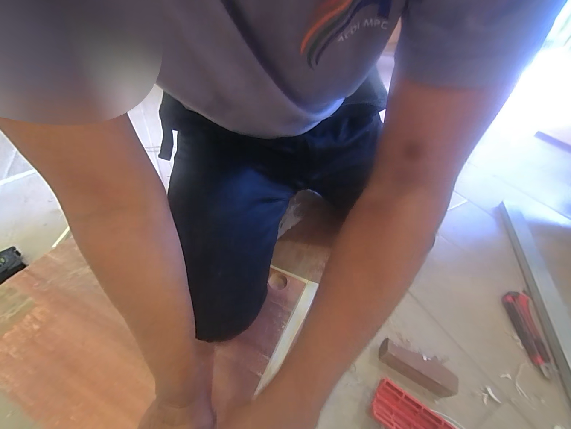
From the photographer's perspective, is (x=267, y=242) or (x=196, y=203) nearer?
(x=196, y=203)

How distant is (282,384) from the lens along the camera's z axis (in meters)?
0.213

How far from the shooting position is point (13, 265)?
475mm

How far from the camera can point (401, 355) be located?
14.98 inches

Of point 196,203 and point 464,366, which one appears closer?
point 196,203

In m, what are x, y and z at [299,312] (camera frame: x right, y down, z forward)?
(0.027, 0.186, 0.460)

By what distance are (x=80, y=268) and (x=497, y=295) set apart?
0.857 meters

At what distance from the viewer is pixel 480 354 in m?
0.430

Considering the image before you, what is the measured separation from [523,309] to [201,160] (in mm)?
665

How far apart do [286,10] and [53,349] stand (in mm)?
534

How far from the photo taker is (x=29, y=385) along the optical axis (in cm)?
33.5

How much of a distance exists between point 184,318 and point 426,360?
36.7 centimetres

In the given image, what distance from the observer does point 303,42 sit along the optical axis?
0.184 metres

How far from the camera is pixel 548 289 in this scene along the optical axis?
0.494 metres

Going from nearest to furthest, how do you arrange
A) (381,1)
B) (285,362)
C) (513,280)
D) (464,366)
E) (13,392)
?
(381,1)
(285,362)
(13,392)
(464,366)
(513,280)

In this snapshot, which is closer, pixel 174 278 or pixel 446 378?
pixel 174 278

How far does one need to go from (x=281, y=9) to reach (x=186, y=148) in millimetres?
242

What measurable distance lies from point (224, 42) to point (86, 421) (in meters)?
0.466

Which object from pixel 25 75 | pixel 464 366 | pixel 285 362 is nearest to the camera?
pixel 285 362

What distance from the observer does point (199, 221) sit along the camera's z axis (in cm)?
32.6

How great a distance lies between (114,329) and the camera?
393 millimetres

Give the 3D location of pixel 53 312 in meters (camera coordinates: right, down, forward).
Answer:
(-0.390, 0.165, 0.407)

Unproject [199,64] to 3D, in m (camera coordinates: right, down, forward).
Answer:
(-0.068, -0.119, 0.192)
